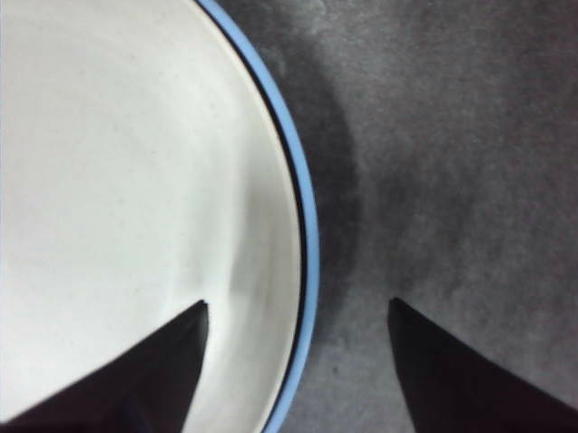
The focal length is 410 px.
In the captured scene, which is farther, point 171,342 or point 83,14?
point 83,14

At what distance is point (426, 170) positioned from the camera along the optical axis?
0.427 ft

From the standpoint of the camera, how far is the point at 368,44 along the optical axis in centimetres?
13.2

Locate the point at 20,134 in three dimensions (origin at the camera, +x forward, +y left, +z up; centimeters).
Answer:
(15.6, 10.1, 3.1)

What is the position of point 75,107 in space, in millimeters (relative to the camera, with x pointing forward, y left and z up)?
(151, 78, 40)

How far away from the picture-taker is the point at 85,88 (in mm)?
150

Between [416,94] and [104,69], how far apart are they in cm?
10.9

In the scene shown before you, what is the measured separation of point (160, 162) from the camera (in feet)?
0.479

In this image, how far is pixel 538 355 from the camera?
0.126 meters

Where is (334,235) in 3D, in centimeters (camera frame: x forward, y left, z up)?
(13.7, -1.5, -0.6)

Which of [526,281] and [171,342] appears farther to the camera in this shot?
[526,281]

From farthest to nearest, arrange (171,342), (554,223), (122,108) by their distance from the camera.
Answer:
(122,108) > (554,223) > (171,342)

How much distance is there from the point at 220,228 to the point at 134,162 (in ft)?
0.129

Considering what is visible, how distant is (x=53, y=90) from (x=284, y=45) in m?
0.087

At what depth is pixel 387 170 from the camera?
13.2 cm

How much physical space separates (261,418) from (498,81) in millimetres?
127

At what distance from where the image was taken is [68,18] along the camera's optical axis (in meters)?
0.150

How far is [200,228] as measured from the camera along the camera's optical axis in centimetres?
14.4

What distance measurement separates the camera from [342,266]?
136 millimetres

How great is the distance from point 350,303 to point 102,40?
0.417 ft

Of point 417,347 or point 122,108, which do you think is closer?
point 417,347

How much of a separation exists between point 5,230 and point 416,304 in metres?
0.153

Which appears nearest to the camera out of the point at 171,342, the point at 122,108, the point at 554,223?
the point at 171,342
